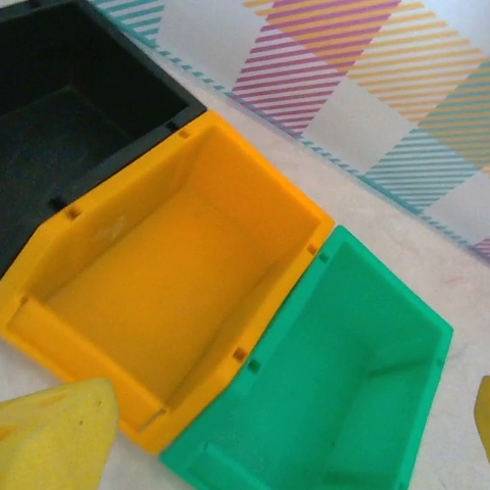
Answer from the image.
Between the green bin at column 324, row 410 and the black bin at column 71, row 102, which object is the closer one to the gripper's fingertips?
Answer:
the green bin
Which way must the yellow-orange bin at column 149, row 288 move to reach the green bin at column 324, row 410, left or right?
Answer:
right
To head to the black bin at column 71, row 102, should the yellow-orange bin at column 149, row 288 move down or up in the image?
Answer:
up
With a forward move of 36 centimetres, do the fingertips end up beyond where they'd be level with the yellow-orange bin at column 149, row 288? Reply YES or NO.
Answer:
YES
